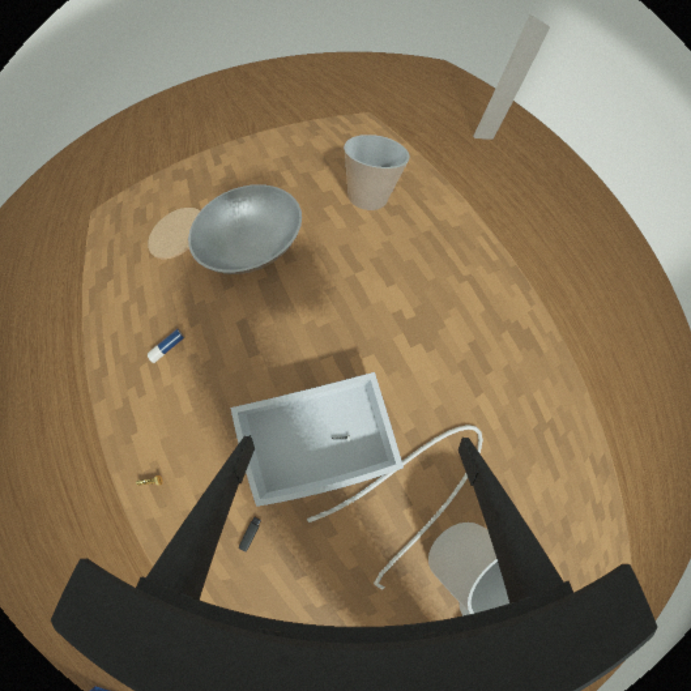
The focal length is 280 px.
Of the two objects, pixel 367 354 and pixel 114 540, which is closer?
pixel 367 354

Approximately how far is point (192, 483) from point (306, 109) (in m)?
2.562

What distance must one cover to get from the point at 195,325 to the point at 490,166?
7.620 feet

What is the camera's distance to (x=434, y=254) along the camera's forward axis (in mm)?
350

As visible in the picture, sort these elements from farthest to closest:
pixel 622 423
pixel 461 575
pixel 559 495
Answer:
pixel 622 423
pixel 559 495
pixel 461 575

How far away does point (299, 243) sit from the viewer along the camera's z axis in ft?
1.105

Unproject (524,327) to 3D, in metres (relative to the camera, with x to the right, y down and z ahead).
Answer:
(0.250, -0.025, 0.329)

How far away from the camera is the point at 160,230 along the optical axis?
1.073 ft

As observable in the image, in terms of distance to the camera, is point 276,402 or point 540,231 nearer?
point 276,402

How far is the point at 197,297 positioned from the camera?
30.4 cm

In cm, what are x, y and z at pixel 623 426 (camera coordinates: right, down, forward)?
(179.5, 54.4, 107.6)

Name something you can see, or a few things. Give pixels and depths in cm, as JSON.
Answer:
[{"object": "mug", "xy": [466, 564], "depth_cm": 17.1}, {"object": "tray", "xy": [308, 440], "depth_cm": 26.4}, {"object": "bowl", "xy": [244, 229], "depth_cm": 33.4}, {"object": "bolt", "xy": [154, 480], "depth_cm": 22.6}, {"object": "battery", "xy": [166, 345], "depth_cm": 27.0}, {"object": "cup", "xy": [372, 179], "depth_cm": 29.9}]

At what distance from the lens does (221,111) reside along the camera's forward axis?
1.654 meters

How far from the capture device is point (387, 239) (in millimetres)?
350

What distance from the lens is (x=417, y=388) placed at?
29.2 cm

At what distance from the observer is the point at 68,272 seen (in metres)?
1.095

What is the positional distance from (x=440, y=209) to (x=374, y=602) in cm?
54.3

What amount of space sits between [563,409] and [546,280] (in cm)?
144.8
